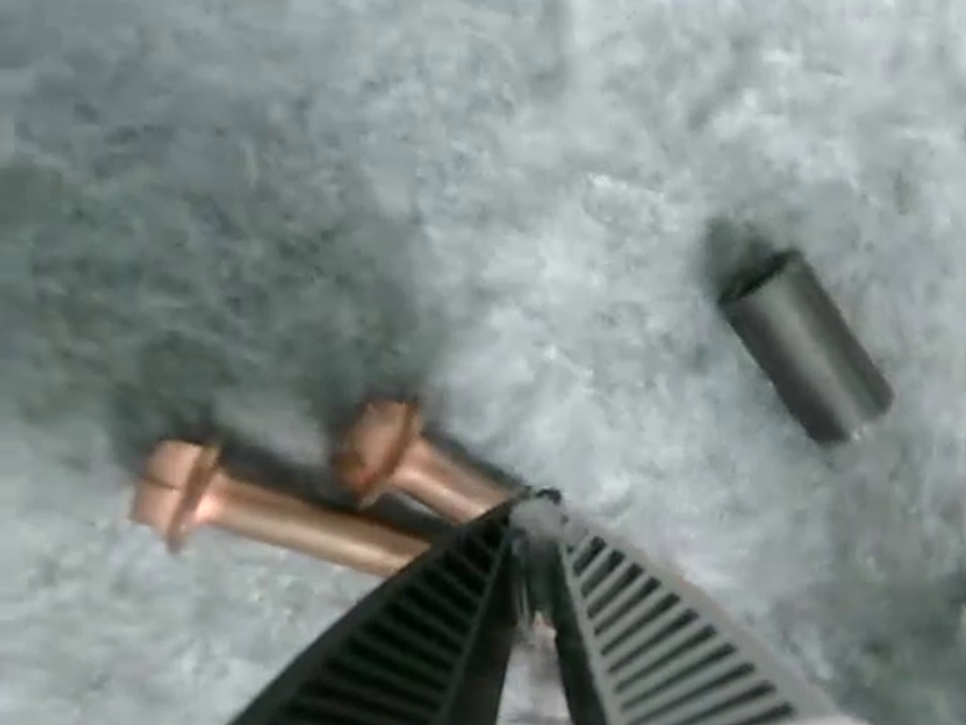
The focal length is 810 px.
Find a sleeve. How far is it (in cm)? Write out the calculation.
Position in the image: (806, 346)
Edge pixels: (742, 254), (859, 429)
Size in the image = √((859 - 742)² + (429 - 254)²) = 211 px
Physical size ≈ 3.9 cm
Depth = focal length × physical size / size in the image = 810 × 3.9 / 211 = 15.0 cm
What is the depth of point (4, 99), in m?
0.12
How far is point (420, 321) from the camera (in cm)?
14.0
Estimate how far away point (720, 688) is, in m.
0.09
